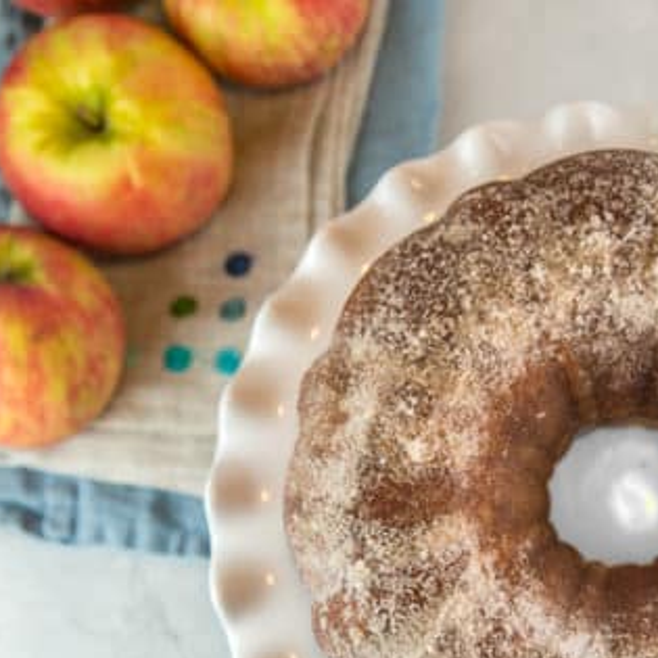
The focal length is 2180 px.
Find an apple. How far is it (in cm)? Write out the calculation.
Location: (113, 134)
Opposite edges: (21, 51), (205, 220)
Apparent span = √((205 - 21)² + (220 - 51)²) = 250 px
Physical span ≈ 7.9 cm
Depth = focal length · physical span / apparent span = 2180 · 7.9 / 250 = 68.9 cm
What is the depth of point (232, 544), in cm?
66.8
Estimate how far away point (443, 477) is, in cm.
62.3
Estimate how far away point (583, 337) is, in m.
0.624
